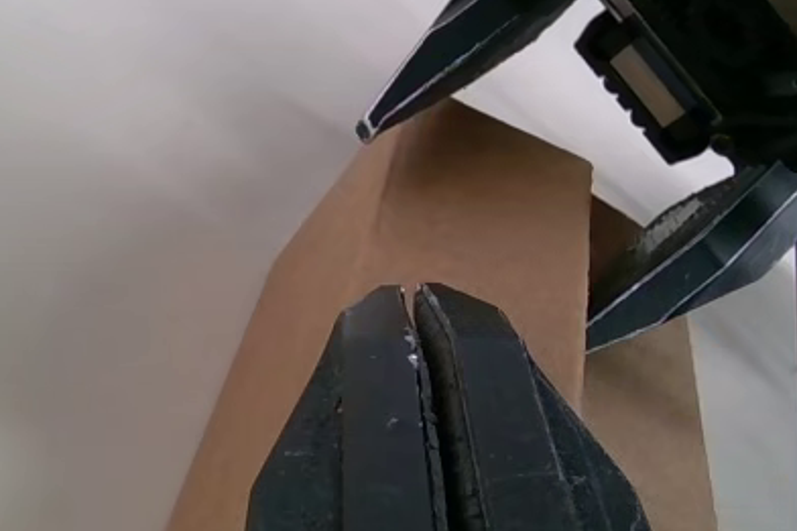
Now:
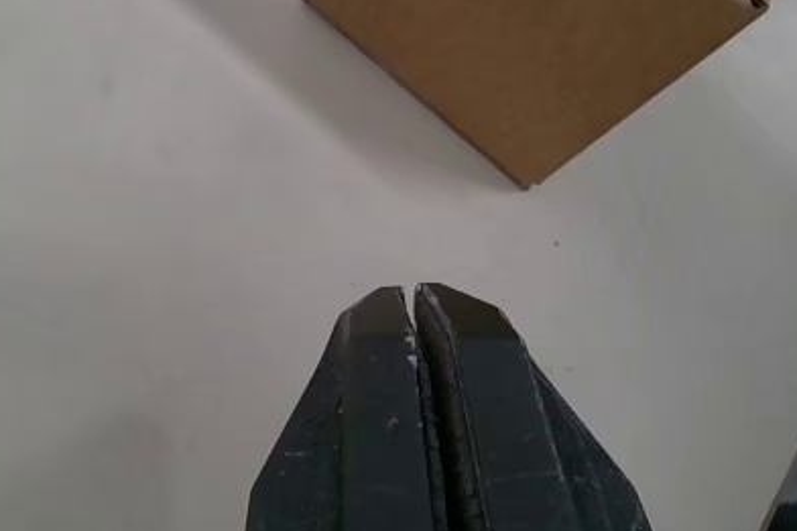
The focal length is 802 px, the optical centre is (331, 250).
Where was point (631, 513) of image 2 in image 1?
on the gripper
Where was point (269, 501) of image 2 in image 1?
on the gripper
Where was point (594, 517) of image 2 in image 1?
on the gripper
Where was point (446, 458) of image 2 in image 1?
on the gripper
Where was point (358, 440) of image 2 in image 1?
on the gripper
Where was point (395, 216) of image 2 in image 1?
out of view
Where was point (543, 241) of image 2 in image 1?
out of view
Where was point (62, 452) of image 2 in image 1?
out of view
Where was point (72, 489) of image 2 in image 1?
out of view
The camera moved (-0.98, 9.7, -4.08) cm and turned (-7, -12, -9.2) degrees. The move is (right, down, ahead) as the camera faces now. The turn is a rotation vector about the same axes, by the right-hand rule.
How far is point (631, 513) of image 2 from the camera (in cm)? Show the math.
Match in image 1: it moves with the camera, so can't triangulate
Depth ≈ 6.3 cm
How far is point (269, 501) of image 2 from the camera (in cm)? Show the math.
Match in image 1: it moves with the camera, so can't triangulate
Depth ≈ 6.4 cm
